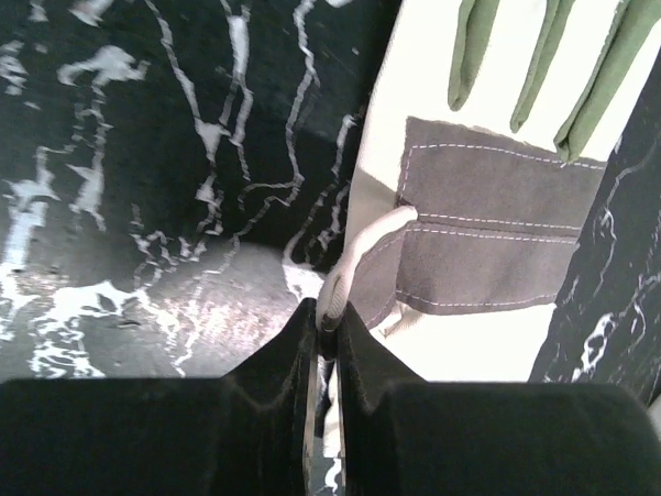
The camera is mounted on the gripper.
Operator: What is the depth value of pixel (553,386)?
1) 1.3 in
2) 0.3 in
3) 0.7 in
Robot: 1
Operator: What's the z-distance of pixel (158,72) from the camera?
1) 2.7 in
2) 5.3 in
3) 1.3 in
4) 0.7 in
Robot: 2
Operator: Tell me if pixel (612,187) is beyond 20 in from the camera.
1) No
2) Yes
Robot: 1
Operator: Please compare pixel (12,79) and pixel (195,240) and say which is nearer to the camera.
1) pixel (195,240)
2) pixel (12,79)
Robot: 2
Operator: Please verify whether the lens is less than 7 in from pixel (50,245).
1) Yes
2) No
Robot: 1
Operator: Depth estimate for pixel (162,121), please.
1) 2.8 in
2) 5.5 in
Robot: 2
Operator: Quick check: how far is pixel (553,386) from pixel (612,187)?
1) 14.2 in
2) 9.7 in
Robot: 2
